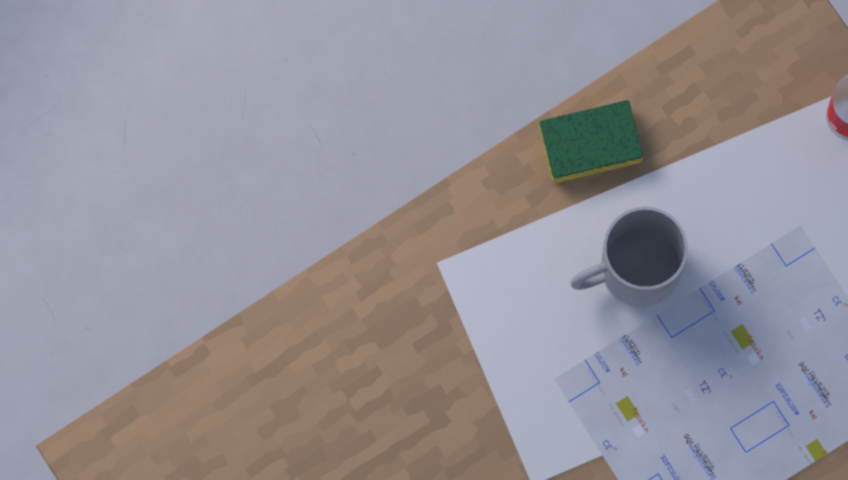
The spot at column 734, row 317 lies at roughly 3.02 metres from the camera.
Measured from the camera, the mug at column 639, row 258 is 3.03 metres away.
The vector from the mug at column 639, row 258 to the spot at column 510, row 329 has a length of 0.15 metres.
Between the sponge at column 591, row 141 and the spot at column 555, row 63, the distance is 0.74 metres.
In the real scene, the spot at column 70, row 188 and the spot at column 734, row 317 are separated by 1.07 metres, point to point.
